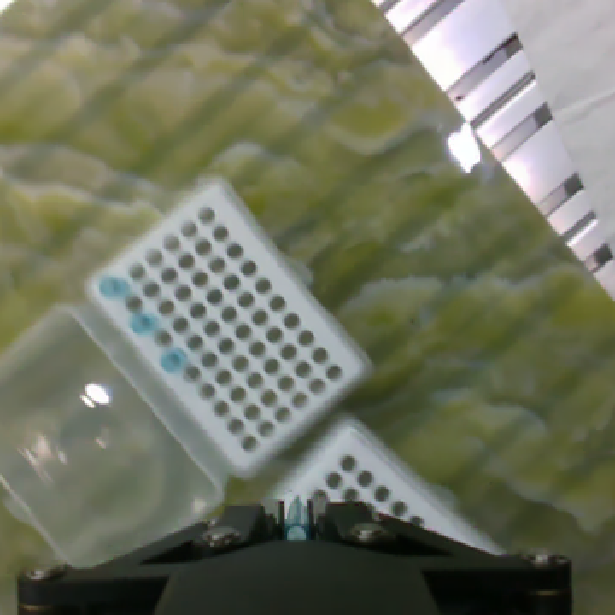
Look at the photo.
> Tell me how wide the partly white tip holder at (151, 393) is. (Unit: inches) Leave out the unit.
4.7
> Please report the distance between the lens and the partly white tip holder at (151, 393). (Unit: inches) Leave out the unit.
14.2
